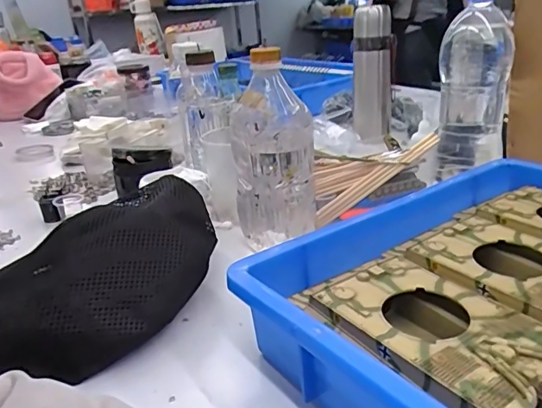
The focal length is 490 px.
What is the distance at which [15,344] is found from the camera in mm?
350

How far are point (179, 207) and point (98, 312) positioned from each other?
0.389 ft

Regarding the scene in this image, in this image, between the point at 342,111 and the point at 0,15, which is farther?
the point at 0,15

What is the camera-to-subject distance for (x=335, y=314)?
330 mm

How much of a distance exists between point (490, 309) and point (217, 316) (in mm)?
222

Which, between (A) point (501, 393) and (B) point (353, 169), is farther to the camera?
(B) point (353, 169)

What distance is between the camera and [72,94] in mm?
1199

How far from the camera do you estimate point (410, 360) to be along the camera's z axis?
0.924 ft

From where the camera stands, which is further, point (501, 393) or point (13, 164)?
point (13, 164)

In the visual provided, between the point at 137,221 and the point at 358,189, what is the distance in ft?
0.934

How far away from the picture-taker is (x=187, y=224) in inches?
17.00

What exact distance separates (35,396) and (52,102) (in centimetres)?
117.2

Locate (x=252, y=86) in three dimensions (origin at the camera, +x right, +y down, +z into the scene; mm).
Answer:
(-19, -119, 497)

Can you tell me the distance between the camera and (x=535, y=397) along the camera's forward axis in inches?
9.69

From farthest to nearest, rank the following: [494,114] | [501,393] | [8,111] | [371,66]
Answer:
1. [8,111]
2. [371,66]
3. [494,114]
4. [501,393]

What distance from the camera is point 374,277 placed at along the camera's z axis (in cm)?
36.4

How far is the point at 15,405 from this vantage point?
0.245 meters

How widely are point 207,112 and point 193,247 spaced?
0.331m

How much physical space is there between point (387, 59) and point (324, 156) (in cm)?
37.7

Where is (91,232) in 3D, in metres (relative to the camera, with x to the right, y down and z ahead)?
(-0.148, 0.023, 0.402)

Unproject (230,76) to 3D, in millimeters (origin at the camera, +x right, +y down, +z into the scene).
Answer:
(-66, -204, 784)

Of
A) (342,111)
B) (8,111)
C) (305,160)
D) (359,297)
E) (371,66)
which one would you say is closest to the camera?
(359,297)

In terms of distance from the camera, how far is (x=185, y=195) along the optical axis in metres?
0.462
